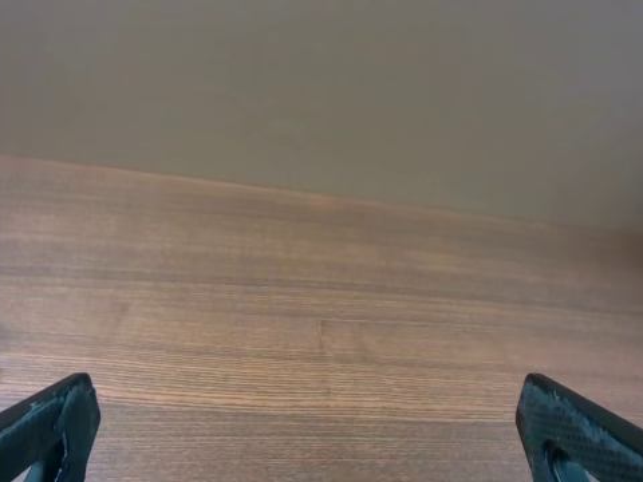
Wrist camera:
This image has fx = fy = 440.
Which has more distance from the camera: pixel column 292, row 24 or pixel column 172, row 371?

Pixel column 292, row 24.

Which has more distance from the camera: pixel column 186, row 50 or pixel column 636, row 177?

Pixel column 636, row 177.

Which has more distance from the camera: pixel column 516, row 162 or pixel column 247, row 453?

Pixel column 516, row 162.

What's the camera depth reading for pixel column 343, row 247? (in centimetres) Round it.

~51cm.

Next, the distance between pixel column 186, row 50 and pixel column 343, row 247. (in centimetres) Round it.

~30cm.

